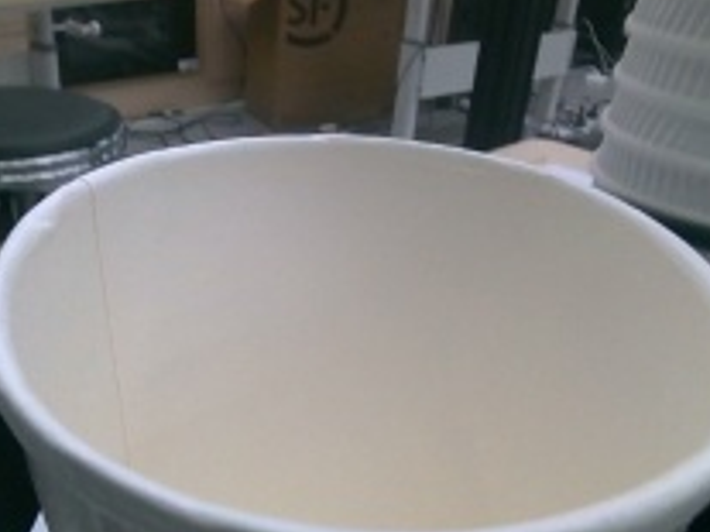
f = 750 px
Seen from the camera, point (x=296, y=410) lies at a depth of 10.8 centimetres.
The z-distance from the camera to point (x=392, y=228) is 9.9 centimetres.
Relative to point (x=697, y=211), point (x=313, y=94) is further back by 249.7 centimetres.
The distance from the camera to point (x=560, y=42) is 269.8 centimetres.
